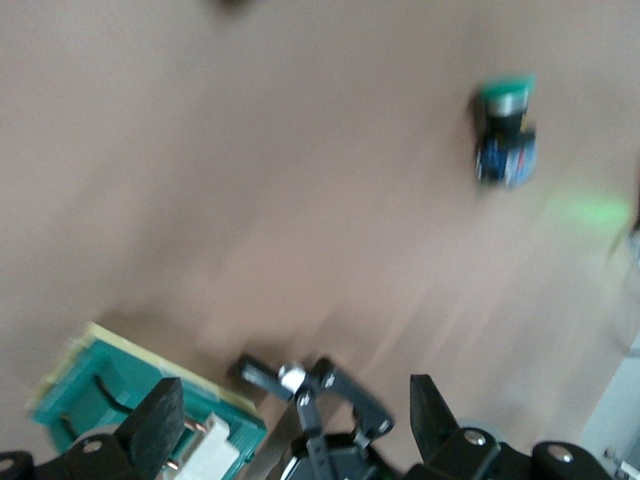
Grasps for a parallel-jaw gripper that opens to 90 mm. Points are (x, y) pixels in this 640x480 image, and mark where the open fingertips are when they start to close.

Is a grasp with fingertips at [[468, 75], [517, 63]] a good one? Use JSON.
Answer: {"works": false, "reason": "slips"}

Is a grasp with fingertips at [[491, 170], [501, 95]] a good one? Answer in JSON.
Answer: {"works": false, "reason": "too_narrow"}

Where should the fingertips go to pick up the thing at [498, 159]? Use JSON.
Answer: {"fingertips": [[494, 188], [496, 74]]}

